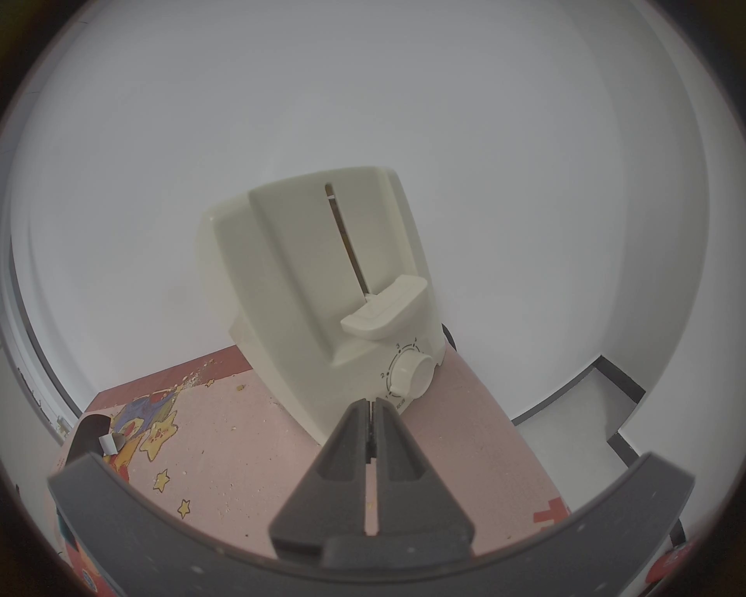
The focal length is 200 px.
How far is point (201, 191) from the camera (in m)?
0.23
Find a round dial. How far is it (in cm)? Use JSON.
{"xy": [413, 370], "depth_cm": 11.0}
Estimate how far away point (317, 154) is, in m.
0.24
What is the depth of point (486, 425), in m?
0.11
